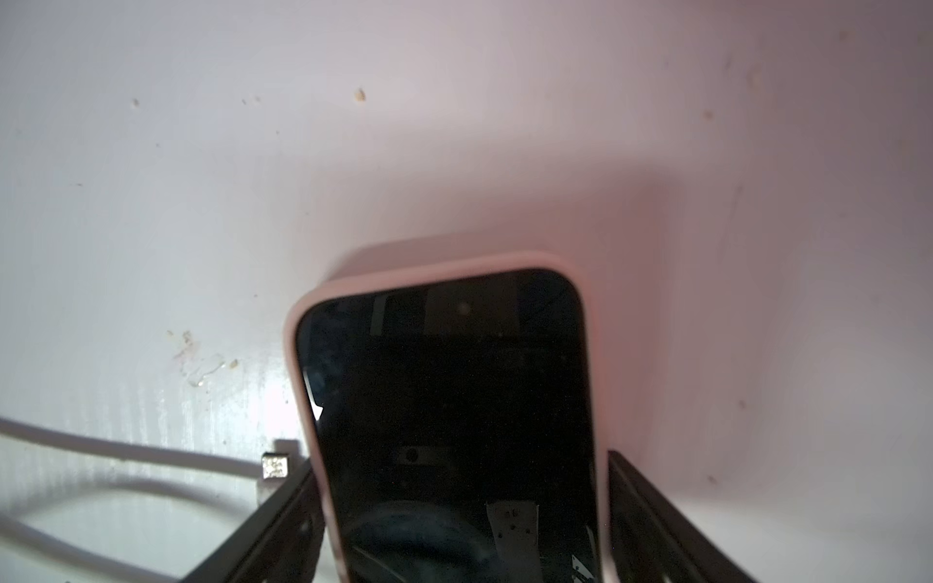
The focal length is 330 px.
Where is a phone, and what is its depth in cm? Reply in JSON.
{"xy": [439, 365], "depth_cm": 7.9}
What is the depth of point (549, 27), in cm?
7.7
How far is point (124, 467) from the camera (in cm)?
10.0
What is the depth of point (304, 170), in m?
0.082
